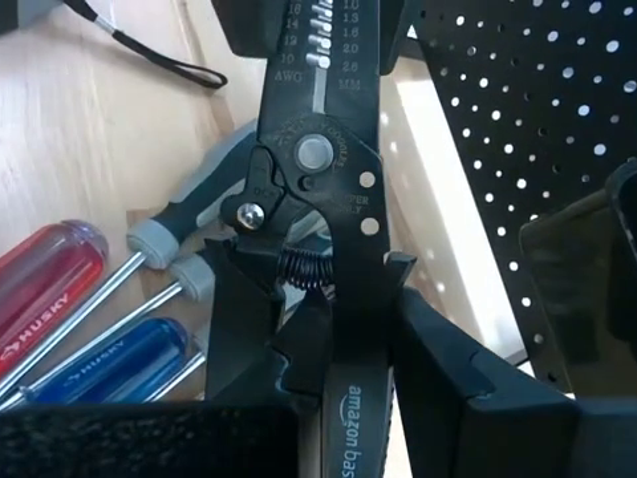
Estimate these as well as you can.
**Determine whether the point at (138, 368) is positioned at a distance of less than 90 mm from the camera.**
No

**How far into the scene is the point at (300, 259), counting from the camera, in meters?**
The point at (300, 259) sits about 0.102 m away.

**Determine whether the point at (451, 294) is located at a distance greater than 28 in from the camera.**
No

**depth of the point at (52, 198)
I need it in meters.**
Its depth is about 0.188 m.

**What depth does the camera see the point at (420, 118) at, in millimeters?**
Somewhere near 344 mm.

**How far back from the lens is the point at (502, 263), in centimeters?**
About 30.8 cm.

